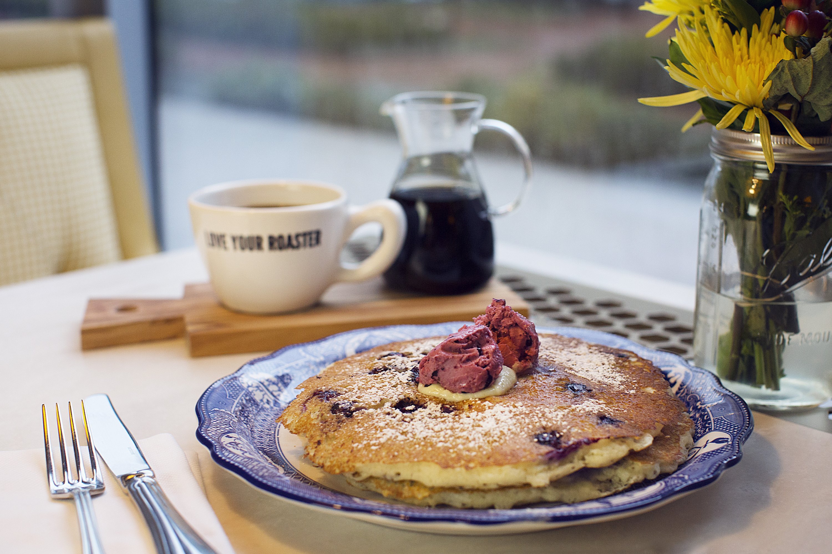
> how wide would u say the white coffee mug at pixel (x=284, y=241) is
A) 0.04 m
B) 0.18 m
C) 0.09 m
C
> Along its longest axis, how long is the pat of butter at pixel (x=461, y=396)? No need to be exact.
0.05 m
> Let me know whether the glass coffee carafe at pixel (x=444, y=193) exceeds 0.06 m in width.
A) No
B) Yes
B
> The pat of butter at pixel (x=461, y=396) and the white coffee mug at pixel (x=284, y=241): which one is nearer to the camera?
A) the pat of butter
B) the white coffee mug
A
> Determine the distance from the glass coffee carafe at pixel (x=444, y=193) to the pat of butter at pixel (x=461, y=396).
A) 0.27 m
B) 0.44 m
A
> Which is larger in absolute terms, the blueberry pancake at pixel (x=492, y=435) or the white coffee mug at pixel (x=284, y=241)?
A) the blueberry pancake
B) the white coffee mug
A
